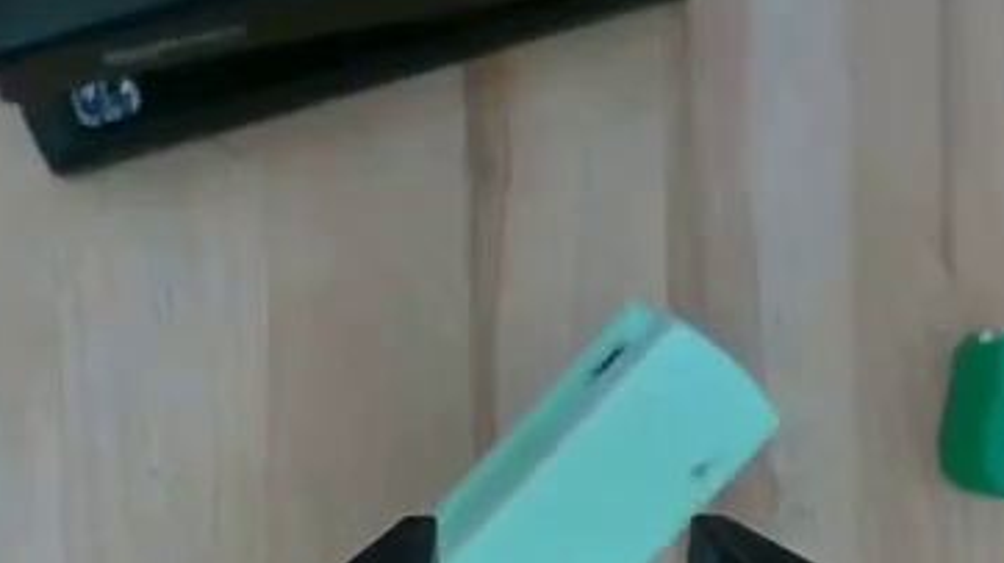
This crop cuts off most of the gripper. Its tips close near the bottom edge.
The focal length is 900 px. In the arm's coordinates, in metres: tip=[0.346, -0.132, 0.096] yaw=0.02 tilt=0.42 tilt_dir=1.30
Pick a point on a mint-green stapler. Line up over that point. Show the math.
Mint-green stapler: pixel (594, 506)
Spot straight below the gripper: (497, 511)
Gap right in the picture ≈ 0.017 m
Gap up in the picture ≈ 0.001 m
Picture right, in the arm's axes = (cos(yaw), sin(yaw)) = (cos(0.02), sin(0.02)) = (1.000, 0.020)
Picture up, in the arm's axes = (-sin(yaw), cos(yaw)) = (-0.020, 1.000)
Move = gap right · picture right + gap up · picture up = 0.017 · (1.000, 0.020) + 0.001 · (-0.020, 1.000) = (0.017, 0.001) m
Goal = tip + move = (0.346, -0.132) + (0.017, 0.001) = (0.363, -0.131) m
Length of the move = √(0.017² + 0.001²) = 0.017 m
Already lined up (within 0.02 m)? 0.017 < 0.02, so yes
